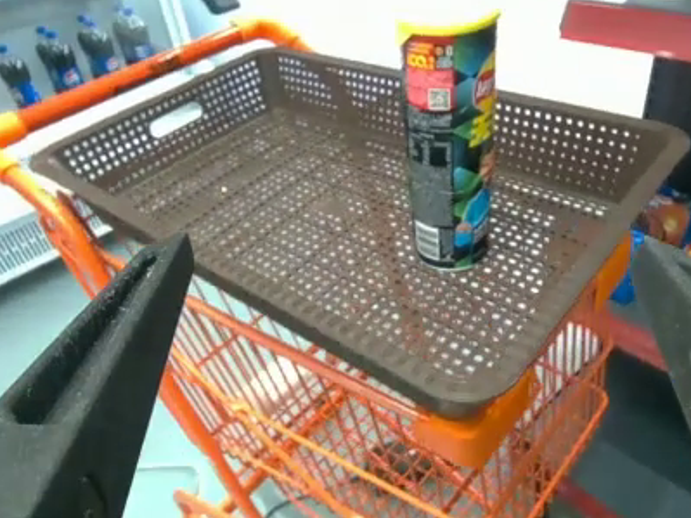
In reality, the chip can at pixel [449, 89] is six centimetres wide.
The distance between the lens and the chip can at pixel [449, 89] is thirty-eight centimetres.
